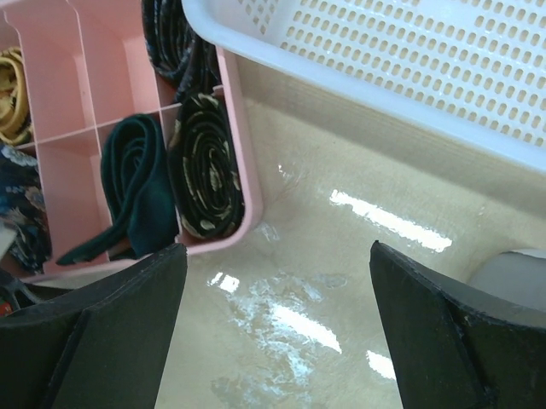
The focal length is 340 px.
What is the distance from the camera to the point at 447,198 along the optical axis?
0.967ft

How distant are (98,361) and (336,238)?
9.87 inches

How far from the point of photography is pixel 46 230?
0.274 m

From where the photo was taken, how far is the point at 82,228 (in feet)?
1.006

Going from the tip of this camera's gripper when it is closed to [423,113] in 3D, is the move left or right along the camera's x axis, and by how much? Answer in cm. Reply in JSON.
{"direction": "right", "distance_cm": 8.8}

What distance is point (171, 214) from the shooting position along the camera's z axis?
10.32 inches

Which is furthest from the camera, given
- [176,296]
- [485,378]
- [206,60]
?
[206,60]

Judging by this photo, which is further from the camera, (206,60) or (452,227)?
(452,227)

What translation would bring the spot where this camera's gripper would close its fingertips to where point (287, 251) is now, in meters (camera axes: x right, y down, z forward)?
(0.009, 0.022, 0.168)

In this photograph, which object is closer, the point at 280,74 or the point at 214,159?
the point at 214,159

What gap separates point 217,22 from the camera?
0.741 feet

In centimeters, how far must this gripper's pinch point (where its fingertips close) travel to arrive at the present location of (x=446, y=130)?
12.9

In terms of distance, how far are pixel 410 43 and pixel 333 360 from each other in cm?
29.5

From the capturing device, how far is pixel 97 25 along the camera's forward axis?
0.295 metres

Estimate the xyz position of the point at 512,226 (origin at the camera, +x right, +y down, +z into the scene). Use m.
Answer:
(0.200, 0.014, 0.285)

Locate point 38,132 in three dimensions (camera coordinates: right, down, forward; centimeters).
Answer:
(-21.0, -6.7, 28.8)

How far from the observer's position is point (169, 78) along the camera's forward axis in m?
0.269

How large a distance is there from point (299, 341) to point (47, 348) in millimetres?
278

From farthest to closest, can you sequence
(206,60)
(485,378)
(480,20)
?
(480,20), (206,60), (485,378)

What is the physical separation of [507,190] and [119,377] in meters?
0.317

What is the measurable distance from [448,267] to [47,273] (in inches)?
13.21

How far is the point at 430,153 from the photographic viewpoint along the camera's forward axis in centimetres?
29.8

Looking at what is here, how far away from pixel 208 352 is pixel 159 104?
0.769ft

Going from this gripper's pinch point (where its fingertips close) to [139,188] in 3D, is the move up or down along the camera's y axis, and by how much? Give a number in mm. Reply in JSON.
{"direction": "up", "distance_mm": 34}

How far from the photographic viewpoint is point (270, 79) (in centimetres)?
32.4

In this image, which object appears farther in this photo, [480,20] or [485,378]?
[480,20]

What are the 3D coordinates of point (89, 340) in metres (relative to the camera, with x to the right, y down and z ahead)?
(-0.043, 0.029, 0.074)
